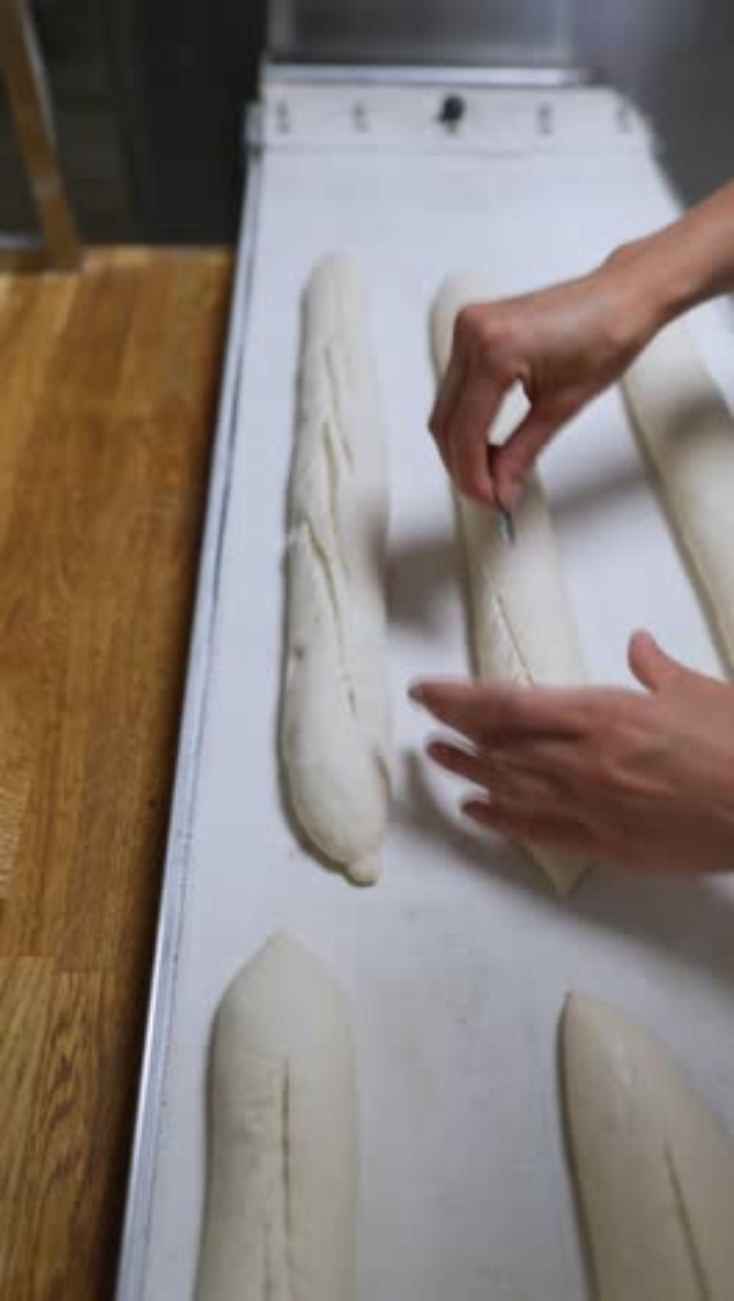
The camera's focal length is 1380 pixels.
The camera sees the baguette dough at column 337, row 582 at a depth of 805 millimetres.
